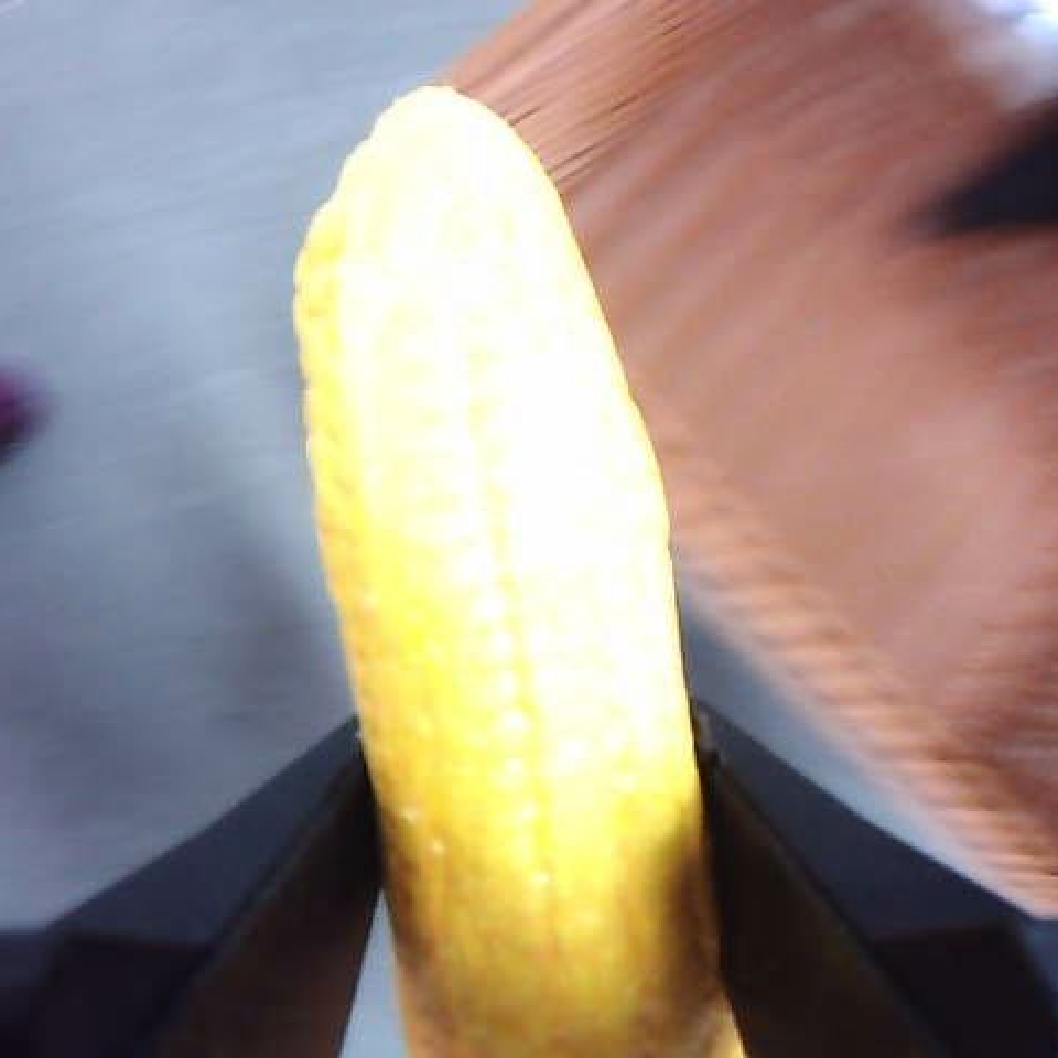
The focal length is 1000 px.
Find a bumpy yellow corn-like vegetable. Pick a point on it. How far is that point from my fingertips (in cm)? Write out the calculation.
Where the fingertips would meet: at (538, 733), depth ≈ 13.3 cm
Bumpy yellow corn-like vegetable: at (494, 523), depth ≈ 9.5 cm
Forward = object depth - fingertip depth = 9.5 - 13.3 = -3.8 cm
Right of the fingertips ≈ -0.4 cm
Down from the fingertips ≈ -2.8 cm
Distance = sqrt(forward^2 + right^2 + down^2) = sqrt((-3.8)^2 + (-0.4)^2 + (-2.8)^2) = 4.7 cm
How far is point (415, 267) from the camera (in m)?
0.098
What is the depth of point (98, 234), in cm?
51.2
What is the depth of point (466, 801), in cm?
9.8
